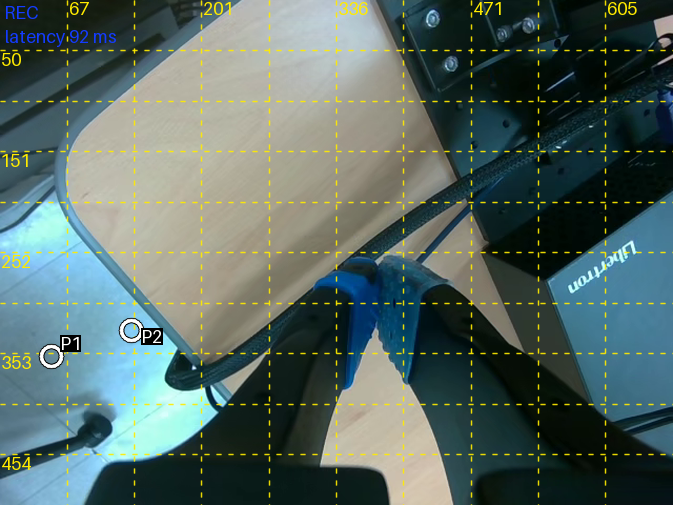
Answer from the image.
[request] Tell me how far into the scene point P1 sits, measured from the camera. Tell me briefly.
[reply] Maybe 106.9 centimetres.
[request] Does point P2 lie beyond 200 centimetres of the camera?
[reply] No
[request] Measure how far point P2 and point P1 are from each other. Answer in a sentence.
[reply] It's about 21.1 centimetres.
